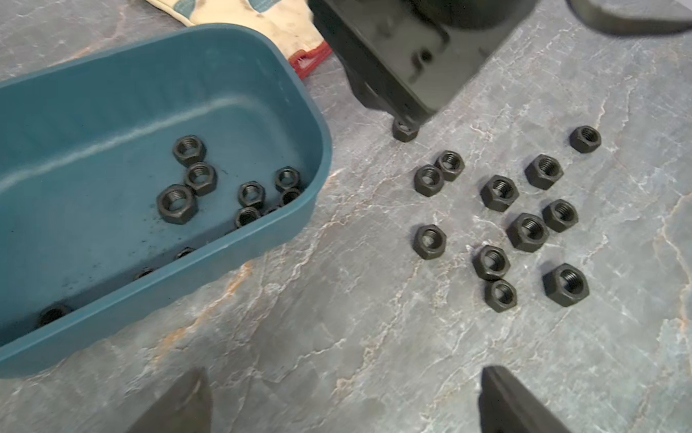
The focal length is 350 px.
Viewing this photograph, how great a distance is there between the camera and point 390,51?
11.2 centimetres

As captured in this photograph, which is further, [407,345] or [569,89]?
[569,89]

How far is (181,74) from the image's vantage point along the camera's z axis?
0.260 meters

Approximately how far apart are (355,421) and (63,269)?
208 millimetres

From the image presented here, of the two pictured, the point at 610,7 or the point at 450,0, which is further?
the point at 610,7

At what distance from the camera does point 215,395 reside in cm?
20.9

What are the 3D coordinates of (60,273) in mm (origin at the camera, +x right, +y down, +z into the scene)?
(-187, 34, 227)

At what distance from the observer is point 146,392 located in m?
0.207

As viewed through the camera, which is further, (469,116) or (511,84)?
(511,84)

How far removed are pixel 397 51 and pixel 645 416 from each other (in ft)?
0.854

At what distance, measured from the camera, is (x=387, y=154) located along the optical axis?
29.2 cm

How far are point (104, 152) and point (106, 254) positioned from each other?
0.082 meters

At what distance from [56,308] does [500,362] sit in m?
0.275

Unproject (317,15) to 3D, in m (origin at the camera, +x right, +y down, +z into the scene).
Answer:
(-0.010, -0.067, 0.118)

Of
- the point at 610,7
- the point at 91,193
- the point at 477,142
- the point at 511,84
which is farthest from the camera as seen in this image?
the point at 610,7

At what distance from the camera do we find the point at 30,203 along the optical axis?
24.3 centimetres

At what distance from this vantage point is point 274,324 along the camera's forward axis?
0.228 metres

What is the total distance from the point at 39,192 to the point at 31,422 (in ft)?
0.465

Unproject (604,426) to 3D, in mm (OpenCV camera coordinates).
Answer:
(155, 117, 221)

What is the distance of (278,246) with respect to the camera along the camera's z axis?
25.0 centimetres

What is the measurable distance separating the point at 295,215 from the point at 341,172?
92mm

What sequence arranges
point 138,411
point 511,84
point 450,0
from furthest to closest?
point 511,84 > point 138,411 > point 450,0

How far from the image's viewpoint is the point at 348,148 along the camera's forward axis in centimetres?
29.1
